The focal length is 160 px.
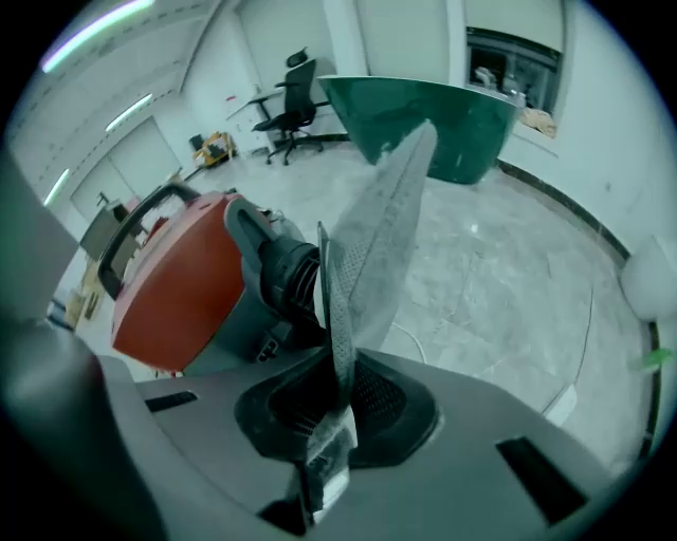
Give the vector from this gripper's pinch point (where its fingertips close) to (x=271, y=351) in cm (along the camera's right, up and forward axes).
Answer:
(-5.3, -2.0, 2.2)

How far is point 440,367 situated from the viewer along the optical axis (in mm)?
342

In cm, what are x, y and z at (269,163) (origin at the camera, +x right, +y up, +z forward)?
(-80.3, 123.7, 156.5)

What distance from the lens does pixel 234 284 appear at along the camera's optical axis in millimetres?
110

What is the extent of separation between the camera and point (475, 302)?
40.9 centimetres

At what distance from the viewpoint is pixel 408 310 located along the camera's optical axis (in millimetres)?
447

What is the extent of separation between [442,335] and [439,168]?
89.1 centimetres

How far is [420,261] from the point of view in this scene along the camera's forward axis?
0.530 m

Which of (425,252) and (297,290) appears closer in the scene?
(297,290)

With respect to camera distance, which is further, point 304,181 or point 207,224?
point 304,181

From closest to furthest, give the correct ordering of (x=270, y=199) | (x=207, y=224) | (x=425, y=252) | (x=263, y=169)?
(x=207, y=224), (x=425, y=252), (x=270, y=199), (x=263, y=169)

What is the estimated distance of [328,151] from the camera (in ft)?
4.537

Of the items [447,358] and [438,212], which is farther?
[438,212]

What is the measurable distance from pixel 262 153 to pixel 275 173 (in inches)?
51.54

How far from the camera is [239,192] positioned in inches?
49.42

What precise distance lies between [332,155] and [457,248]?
1332 mm

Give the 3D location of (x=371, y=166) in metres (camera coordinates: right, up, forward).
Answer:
(0.238, 0.746, 1.022)

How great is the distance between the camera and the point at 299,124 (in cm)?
129.8

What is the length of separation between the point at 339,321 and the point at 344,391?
49 mm

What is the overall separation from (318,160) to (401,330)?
1498 millimetres

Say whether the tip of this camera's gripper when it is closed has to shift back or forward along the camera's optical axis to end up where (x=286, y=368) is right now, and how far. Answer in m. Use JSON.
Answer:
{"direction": "back", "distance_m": 0.036}

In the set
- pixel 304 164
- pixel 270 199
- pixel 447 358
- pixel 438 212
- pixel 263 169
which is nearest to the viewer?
pixel 447 358

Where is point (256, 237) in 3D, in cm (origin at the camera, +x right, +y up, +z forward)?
(-6.0, 2.4, 10.8)

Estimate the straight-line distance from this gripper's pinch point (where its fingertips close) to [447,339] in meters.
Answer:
0.435

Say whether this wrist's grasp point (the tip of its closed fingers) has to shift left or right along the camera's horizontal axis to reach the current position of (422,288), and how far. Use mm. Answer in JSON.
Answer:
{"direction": "right", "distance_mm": 274}

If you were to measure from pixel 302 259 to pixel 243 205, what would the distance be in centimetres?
5.4

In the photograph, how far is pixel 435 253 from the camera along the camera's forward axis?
0.537 meters
